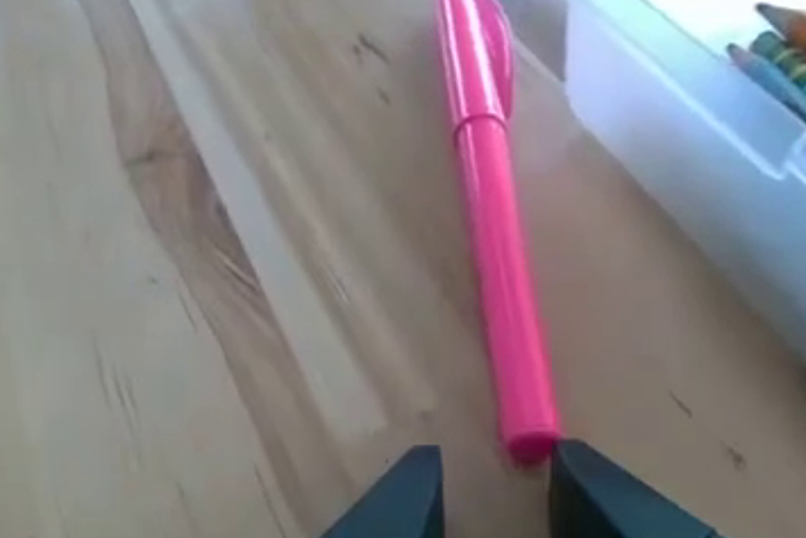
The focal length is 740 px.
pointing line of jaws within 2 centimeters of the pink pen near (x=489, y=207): No
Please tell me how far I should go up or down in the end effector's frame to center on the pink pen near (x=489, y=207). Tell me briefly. Move the gripper 3.5 centimeters up.
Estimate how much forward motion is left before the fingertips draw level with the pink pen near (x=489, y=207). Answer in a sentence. Counting only the direction the gripper points, the pink pen near (x=489, y=207) is ahead of the jaw tips by 2.3 centimeters.
